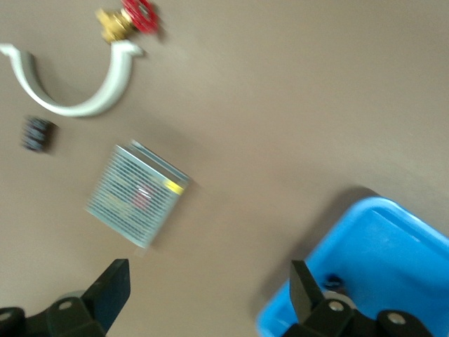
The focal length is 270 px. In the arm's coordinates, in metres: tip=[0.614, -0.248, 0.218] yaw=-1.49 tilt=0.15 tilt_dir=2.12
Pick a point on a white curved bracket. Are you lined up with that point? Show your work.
White curved bracket: at (114, 84)
Going straight down, the gripper lands at: (241, 190)
Error right in the image ≈ -0.167 m
Error up in the image ≈ 0.148 m
Image right, in the arm's axes = (cos(yaw), sin(yaw)) = (cos(-1.49), sin(-1.49)) = (0.081, -0.997)
Image up, in the arm's axes = (-sin(yaw), cos(yaw)) = (0.997, 0.081)
Move = error right × image right + error up × image up = -0.167 × (0.081, -0.997) + 0.148 × (0.997, 0.081) = (0.134, 0.178) m
Target = tip + move = (0.614, -0.248) + (0.134, 0.178) = (0.748, -0.070) m
Distance to move = √(0.134² + 0.178²) = 0.223 m
Lined up (within 0.02 m)? 0.223 ≥ 0.02, so no
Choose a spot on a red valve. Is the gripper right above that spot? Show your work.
Red valve: at (144, 17)
Going straight down, the gripper lands at: (241, 190)
Error right in the image ≈ -0.113 m
Error up in the image ≈ 0.223 m
Image right, in the arm's axes = (cos(yaw), sin(yaw)) = (cos(-1.49), sin(-1.49)) = (0.081, -0.997)
Image up, in the arm's axes = (-sin(yaw), cos(yaw)) = (0.997, 0.081)
Move = error right × image right + error up × image up = -0.113 × (0.081, -0.997) + 0.223 × (0.997, 0.081) = (0.213, 0.131) m
Target = tip + move = (0.614, -0.248) + (0.213, 0.131) = (0.827, -0.117) m
Distance to move = √(0.213² + 0.131²) = 0.250 m
Lined up (within 0.02 m)? 0.250 ≥ 0.02, so no
